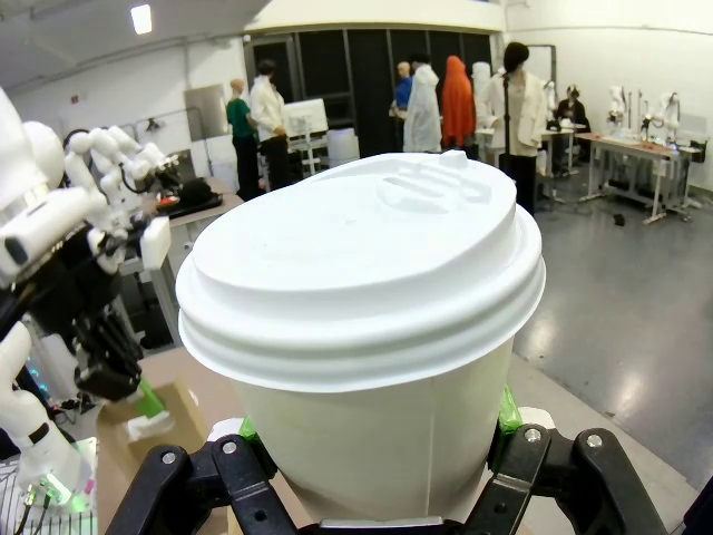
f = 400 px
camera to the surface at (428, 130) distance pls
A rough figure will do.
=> around 3.5m
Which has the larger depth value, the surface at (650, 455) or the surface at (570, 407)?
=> the surface at (570, 407)
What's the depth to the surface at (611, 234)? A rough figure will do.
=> around 3.4m
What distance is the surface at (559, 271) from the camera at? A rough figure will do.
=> around 2.9m
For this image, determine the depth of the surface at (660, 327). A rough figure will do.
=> around 2.1m
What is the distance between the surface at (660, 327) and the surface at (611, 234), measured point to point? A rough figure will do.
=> around 1.6m
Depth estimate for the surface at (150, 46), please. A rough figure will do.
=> around 4.8m
